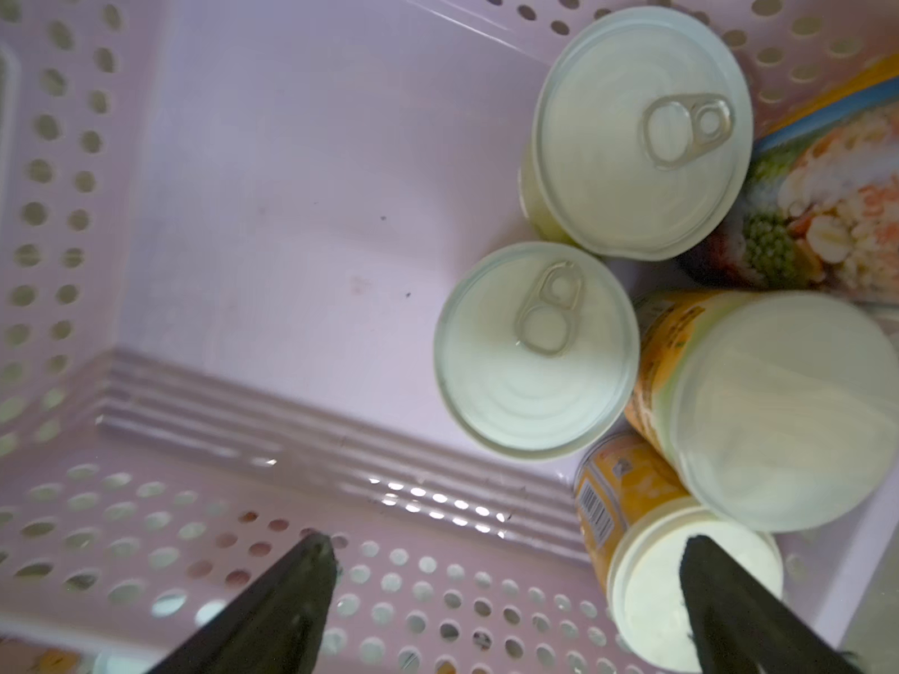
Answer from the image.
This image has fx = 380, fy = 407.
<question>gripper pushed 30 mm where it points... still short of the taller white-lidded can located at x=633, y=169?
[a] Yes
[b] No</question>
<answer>a</answer>
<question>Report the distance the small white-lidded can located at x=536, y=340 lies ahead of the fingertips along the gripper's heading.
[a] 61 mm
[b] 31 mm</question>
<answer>a</answer>
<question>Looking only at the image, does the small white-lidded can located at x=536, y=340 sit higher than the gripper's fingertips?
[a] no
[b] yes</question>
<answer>b</answer>
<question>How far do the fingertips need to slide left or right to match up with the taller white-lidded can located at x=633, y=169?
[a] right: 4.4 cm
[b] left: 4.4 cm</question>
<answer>a</answer>
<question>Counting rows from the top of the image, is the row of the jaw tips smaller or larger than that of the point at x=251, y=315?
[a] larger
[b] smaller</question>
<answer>a</answer>
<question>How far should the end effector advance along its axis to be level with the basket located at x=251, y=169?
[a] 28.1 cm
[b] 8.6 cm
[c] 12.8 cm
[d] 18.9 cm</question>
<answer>c</answer>
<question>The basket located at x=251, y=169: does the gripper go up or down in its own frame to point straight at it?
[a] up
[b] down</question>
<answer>a</answer>
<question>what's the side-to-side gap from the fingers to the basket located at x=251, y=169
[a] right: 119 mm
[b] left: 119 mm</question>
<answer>b</answer>
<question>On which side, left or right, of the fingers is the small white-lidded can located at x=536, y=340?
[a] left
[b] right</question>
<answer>b</answer>
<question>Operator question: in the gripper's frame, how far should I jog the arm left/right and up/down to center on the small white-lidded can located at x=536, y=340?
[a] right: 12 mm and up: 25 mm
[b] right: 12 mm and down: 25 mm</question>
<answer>a</answer>
